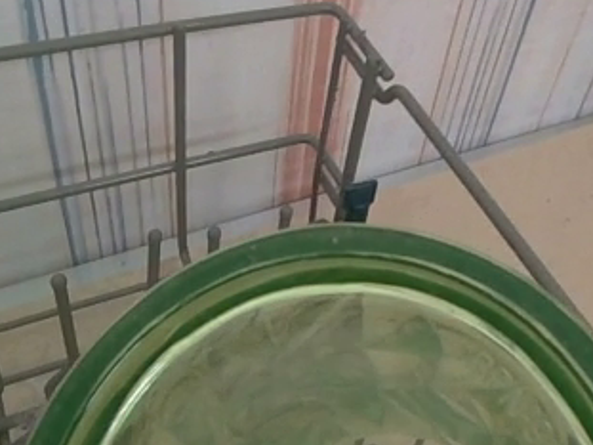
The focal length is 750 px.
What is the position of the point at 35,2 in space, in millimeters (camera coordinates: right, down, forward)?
(-105, -89, 301)

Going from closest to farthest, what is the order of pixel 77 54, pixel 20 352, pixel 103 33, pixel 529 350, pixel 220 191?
pixel 529 350
pixel 103 33
pixel 77 54
pixel 20 352
pixel 220 191

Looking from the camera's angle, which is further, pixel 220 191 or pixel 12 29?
pixel 220 191

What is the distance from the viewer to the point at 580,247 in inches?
16.96

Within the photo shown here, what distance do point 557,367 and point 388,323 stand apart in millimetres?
22

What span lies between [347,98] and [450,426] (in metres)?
0.340

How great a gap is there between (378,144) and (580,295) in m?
0.149

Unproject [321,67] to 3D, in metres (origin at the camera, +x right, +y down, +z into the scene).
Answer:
(0.014, -0.083, 0.394)

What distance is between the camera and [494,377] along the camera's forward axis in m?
0.092

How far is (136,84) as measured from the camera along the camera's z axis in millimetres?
351

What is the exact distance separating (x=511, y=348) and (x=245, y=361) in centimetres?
3.4

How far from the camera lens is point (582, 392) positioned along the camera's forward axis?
8.6 cm

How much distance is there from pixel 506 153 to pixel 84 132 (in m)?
0.269

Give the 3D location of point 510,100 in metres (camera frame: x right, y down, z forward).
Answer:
(0.144, -0.082, 0.489)

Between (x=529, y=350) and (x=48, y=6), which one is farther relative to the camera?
(x=48, y=6)

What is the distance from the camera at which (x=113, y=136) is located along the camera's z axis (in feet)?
1.202

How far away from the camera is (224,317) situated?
96mm

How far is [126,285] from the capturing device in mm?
396

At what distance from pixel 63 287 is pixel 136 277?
0.062 meters

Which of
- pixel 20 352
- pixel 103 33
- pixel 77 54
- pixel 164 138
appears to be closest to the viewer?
pixel 103 33

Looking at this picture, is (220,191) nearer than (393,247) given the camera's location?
No

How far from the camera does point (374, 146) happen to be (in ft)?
1.510

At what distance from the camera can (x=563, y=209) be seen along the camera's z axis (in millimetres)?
450
